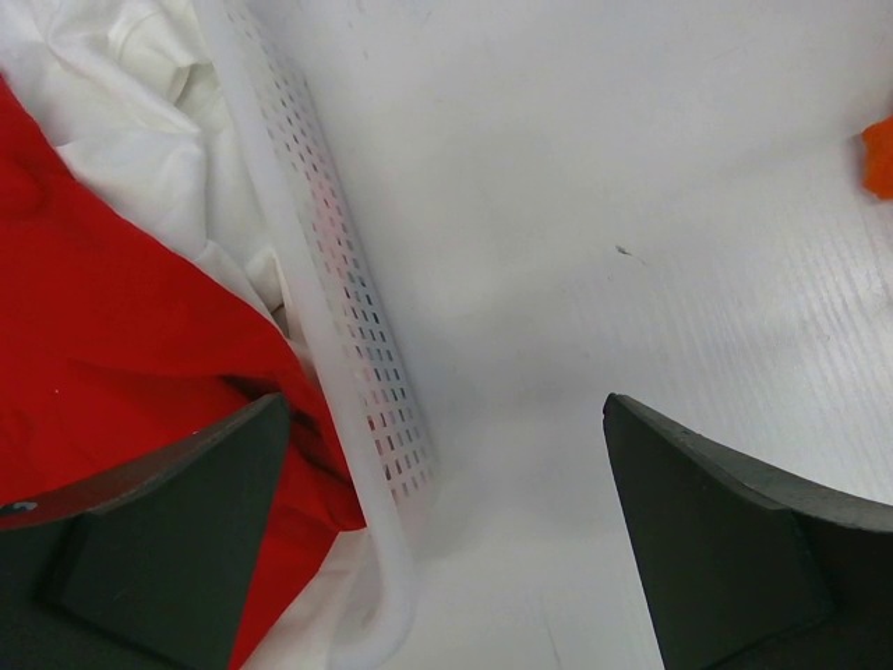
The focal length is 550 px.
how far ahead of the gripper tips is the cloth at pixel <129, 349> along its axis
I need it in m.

0.03 metres

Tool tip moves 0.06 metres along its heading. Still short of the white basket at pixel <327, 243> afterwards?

Yes

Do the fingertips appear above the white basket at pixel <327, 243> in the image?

No

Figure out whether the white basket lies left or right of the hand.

Left

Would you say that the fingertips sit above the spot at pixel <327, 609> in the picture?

Yes

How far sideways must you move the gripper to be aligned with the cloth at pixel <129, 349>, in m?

0.10 metres left

